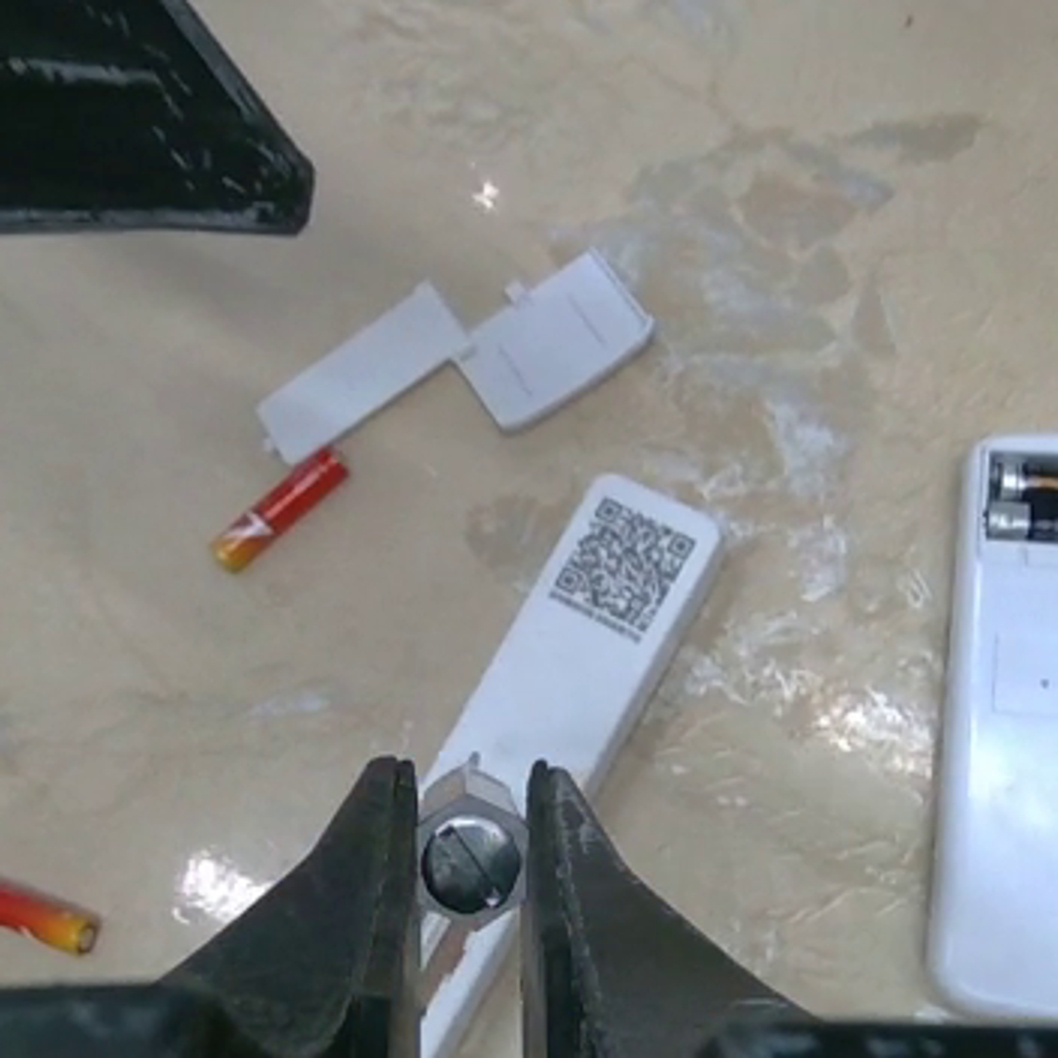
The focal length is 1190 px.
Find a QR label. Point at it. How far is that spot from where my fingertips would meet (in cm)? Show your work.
Where the fingertips would meet: pixel (475, 792), depth ≈ 14.9 cm
QR label: pixel (620, 572), depth ≈ 28.2 cm
Forward = object depth - fingertip depth = 28.2 - 14.9 = 13.3 cm
Right of the fingertips ≈ 3.3 cm
Down from the fingertips ≈ -3.6 cm
Total distance = sqrt(forward^2 + right^2 + down^2) = sqrt(13.3^2 + 3.3^2 + (-3.6)^2) = 14.2 cm
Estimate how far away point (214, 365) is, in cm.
34.6
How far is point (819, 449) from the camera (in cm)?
29.9
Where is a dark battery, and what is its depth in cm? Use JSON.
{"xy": [1008, 518], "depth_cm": 27.1}
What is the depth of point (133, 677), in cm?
33.1
